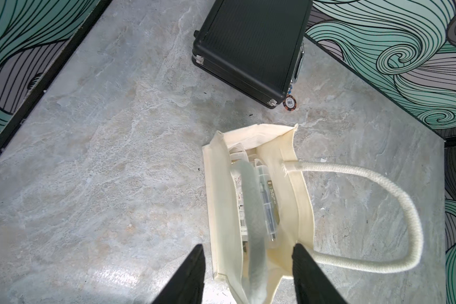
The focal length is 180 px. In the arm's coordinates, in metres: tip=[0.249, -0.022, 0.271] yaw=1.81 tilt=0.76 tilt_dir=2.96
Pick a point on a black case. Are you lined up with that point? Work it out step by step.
Black case: pixel (249, 38)
Spot straight below the gripper: (198, 206)
Error right in the picture: about 0.082 m
Error up in the picture: about 0.326 m
Picture right, in the arm's axes = (cos(yaw), sin(yaw)) = (cos(1.81), sin(1.81)) = (-0.237, 0.972)
Picture up, in the arm's axes = (-sin(yaw), cos(yaw)) = (-0.972, -0.237)
Move = error right * picture right + error up * picture up = 0.082 * (-0.237, 0.972) + 0.326 * (-0.972, -0.237) = (-0.336, 0.002) m
Goal = tip + move = (0.249, -0.022) + (-0.336, 0.002) = (-0.087, -0.020) m
Distance to move = sqrt((-0.336)^2 + 0.002^2) = 0.336 m
Lined up (within 0.02 m)? 0.336 >= 0.02, so no
